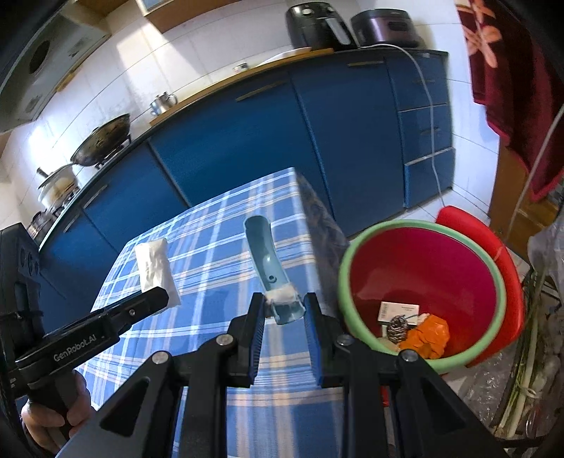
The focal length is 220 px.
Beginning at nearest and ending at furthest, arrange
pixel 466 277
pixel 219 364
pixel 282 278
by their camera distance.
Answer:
1. pixel 219 364
2. pixel 282 278
3. pixel 466 277

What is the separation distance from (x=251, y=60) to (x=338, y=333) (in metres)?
1.190

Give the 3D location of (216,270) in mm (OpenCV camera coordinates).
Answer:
(-96, 37, 299)

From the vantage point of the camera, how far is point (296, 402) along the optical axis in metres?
0.144

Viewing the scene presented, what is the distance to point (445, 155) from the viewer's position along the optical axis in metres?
0.785

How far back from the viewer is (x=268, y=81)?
1.619 ft

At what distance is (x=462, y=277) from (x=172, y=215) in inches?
31.93

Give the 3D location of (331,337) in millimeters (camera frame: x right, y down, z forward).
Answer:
(20, 38, 81)

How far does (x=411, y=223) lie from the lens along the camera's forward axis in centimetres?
31.4

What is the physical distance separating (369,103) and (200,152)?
0.589 meters

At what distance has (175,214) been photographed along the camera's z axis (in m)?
0.671

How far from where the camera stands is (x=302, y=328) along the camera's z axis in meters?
0.193

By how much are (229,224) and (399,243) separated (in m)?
0.299

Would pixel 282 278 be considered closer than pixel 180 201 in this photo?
Yes

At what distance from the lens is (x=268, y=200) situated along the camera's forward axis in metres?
0.375

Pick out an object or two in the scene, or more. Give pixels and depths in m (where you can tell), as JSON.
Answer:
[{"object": "red stool", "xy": [494, 246]}, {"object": "white packet", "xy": [154, 271], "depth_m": 0.175}, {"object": "bin", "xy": [423, 271], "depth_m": 0.347}, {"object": "wok", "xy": [102, 140]}]

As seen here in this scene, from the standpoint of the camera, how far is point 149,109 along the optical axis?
0.784m

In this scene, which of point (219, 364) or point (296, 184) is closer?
point (219, 364)
